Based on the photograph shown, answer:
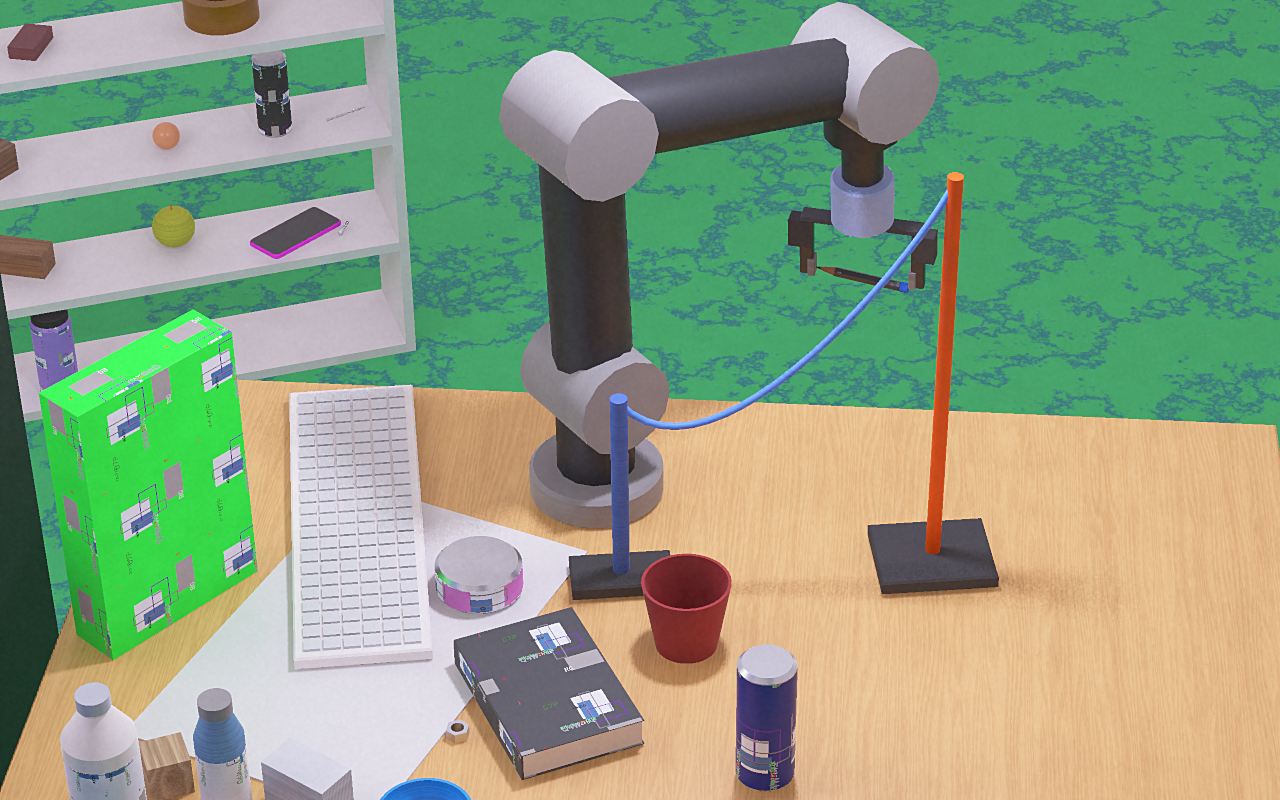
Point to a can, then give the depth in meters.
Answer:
[766,717], 2.596 meters

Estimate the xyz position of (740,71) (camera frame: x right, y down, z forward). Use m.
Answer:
(0.095, -0.311, 2.812)

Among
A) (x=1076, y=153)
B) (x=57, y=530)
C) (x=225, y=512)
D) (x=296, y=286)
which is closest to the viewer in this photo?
(x=225, y=512)

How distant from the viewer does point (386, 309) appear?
4947 millimetres

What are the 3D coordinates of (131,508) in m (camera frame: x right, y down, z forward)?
(-0.470, 0.100, 2.741)

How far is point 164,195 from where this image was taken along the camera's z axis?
5278 millimetres

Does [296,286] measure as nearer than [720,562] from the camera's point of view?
No

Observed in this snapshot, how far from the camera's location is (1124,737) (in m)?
2.707

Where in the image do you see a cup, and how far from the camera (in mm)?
(686,605), 2832 mm

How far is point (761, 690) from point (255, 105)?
2.366m

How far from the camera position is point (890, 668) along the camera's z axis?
2.788m

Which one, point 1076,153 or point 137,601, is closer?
point 137,601

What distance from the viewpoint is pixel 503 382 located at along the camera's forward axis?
15.753 ft

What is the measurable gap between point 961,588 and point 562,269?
1.625 ft

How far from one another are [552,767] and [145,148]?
217.8cm

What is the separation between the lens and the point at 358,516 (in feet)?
9.686

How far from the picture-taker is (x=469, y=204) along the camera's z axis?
5244 millimetres

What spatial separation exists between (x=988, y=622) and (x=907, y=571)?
0.311ft

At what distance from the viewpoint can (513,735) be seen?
2.670 m
